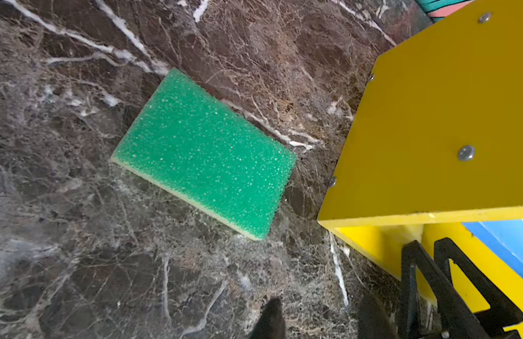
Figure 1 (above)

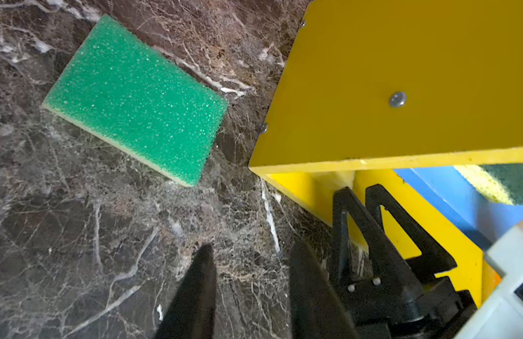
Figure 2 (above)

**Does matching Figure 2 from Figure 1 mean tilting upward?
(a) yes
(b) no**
(b)

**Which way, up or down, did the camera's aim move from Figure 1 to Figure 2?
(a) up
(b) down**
(b)

